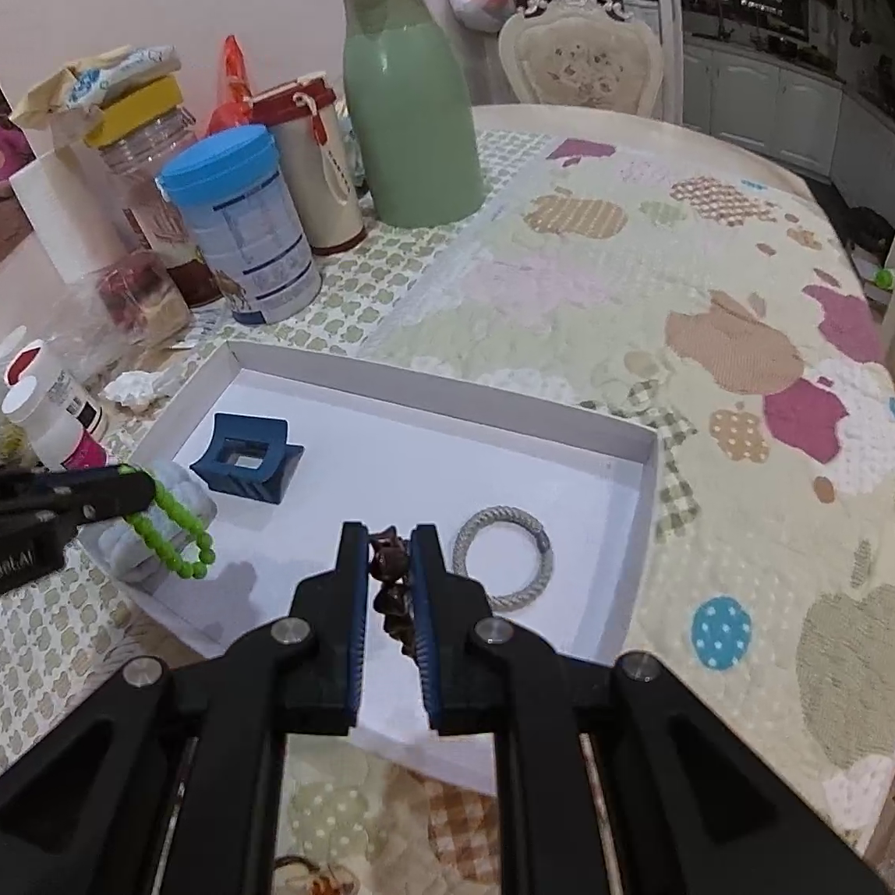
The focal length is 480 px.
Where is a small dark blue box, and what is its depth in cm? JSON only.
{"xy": [256, 439], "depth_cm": 31.3}
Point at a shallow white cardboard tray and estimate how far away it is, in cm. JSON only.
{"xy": [404, 449], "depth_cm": 31.2}
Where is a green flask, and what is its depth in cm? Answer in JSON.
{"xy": [408, 101], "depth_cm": 39.1}
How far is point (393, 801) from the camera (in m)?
0.180
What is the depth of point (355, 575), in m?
0.093
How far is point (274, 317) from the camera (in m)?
0.439
